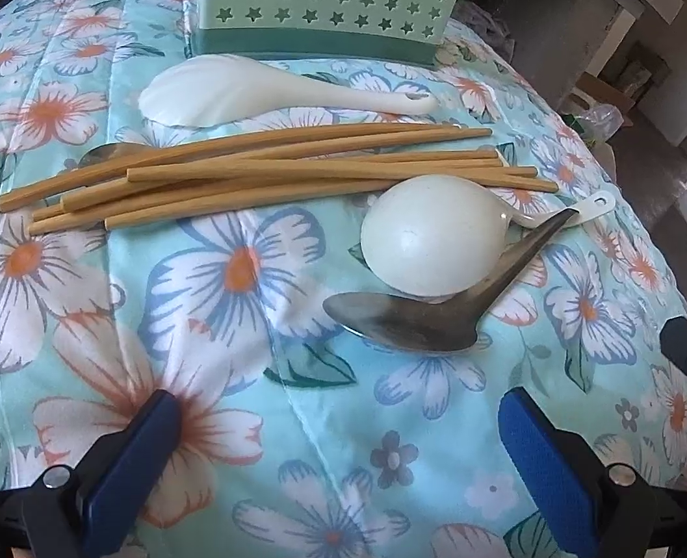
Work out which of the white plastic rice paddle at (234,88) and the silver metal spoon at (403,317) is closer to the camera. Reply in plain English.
I'd say the silver metal spoon.
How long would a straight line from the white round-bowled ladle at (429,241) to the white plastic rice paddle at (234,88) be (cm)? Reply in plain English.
Roughly 12.5 cm in a straight line.
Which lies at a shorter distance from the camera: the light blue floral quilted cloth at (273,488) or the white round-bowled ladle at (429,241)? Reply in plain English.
That would be the light blue floral quilted cloth.
